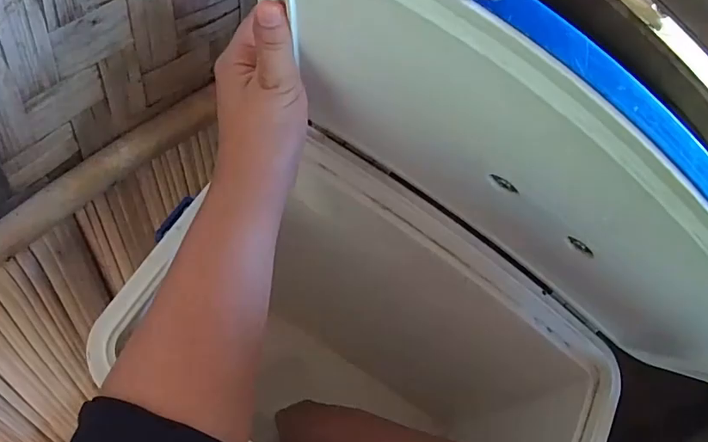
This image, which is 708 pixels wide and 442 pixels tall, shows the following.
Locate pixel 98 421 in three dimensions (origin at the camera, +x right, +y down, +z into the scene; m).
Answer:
(-0.123, 0.097, 0.223)

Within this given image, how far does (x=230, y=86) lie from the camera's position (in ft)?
0.948

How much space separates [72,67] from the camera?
0.364 metres

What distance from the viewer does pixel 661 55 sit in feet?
1.737

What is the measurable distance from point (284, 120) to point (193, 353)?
13.3cm

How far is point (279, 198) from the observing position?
293 mm

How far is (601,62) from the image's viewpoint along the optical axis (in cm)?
17.0

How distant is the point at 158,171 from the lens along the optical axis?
0.505 meters

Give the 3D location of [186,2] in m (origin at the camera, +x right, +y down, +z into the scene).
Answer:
(-0.135, -0.199, 0.426)

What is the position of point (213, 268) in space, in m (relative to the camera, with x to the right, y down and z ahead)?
(-0.069, 0.023, 0.254)

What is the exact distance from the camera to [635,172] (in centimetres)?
18.4

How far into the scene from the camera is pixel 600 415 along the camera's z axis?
1.266 feet

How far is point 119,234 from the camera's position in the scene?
0.490 meters
